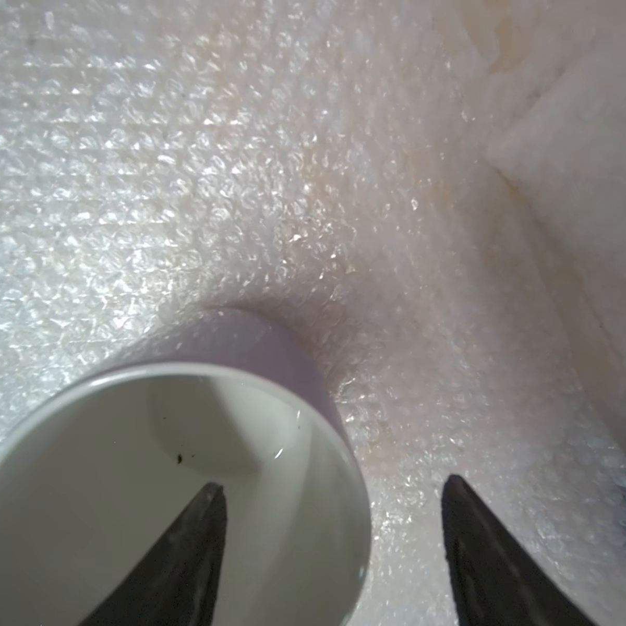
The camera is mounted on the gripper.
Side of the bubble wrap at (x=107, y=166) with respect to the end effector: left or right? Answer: Hmm, left.
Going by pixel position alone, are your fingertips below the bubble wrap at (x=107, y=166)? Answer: Yes.
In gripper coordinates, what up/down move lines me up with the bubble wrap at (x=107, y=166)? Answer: Move the gripper 0.070 m up.
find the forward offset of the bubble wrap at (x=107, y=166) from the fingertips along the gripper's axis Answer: Looks like 0.086 m.
